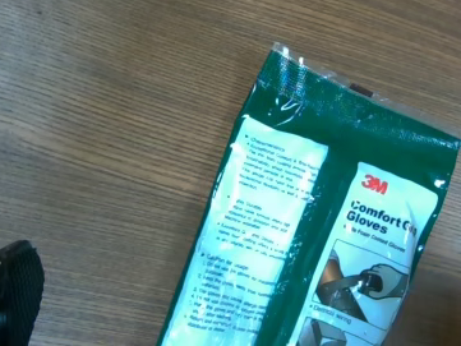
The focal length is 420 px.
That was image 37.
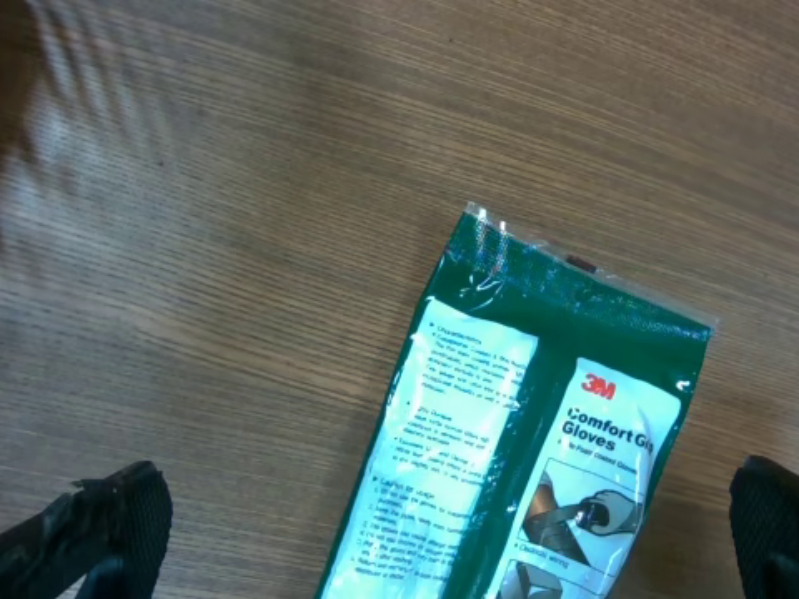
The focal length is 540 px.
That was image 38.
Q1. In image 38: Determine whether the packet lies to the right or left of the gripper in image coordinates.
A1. Right.

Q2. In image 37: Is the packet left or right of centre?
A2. Right.

